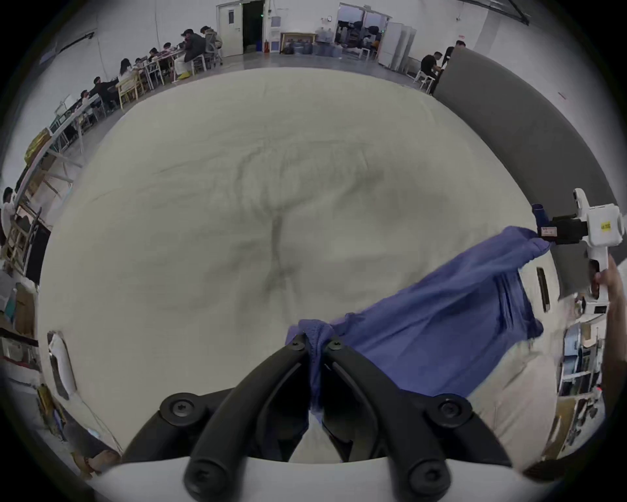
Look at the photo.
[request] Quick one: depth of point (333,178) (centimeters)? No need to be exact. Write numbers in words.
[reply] Thirty centimetres
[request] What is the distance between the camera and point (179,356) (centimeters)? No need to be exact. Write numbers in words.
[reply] Seventeen centimetres
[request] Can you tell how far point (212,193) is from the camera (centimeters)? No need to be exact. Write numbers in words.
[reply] Twenty-seven centimetres
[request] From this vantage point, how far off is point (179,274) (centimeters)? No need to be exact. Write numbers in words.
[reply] Twenty-one centimetres
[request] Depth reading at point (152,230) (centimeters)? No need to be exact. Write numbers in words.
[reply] Twenty-three centimetres
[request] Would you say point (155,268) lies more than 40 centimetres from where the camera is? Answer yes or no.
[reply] No
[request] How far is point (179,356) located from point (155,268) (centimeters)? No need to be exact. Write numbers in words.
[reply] Thirteen centimetres
